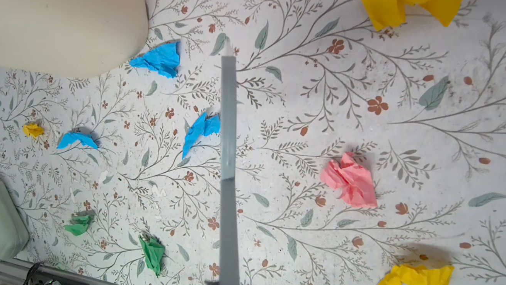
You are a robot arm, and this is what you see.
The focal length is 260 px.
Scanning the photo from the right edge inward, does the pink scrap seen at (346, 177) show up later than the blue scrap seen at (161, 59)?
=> No
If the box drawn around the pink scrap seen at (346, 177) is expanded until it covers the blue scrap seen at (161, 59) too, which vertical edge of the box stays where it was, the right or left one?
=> Right
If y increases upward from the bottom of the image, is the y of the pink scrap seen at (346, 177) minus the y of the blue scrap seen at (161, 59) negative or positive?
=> Negative
